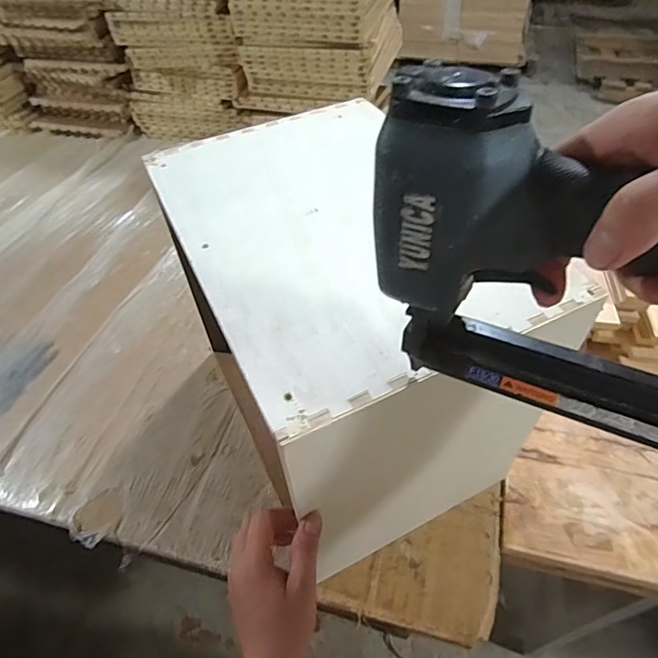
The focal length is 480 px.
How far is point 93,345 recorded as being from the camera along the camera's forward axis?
81.3 centimetres

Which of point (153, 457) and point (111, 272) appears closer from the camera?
point (153, 457)

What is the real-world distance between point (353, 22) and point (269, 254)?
72.0cm

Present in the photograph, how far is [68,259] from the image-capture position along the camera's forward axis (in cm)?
98.6

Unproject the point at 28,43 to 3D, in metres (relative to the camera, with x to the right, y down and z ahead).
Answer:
(-0.699, -0.662, 1.140)

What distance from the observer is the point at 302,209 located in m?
0.464

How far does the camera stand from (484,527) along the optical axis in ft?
1.904

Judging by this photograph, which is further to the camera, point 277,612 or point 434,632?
point 434,632

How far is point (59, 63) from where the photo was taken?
3.855ft

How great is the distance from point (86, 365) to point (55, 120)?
830 mm

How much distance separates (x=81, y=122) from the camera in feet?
4.161

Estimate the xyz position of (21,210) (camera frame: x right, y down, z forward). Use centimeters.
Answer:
(-67.3, -25.9, 106.5)

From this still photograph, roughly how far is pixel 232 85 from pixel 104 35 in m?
0.303

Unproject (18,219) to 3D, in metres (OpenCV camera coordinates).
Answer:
(-0.665, -0.233, 1.044)

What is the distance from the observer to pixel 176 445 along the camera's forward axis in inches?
26.88

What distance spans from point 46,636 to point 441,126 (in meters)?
1.500

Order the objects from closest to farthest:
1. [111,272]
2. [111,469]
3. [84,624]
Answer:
[111,469], [111,272], [84,624]

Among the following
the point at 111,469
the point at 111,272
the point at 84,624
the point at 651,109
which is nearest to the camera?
the point at 651,109

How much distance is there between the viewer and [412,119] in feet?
0.661

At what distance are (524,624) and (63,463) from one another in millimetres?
1129

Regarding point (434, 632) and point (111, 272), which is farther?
point (111, 272)

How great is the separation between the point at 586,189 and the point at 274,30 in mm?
965

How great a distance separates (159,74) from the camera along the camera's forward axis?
1147mm
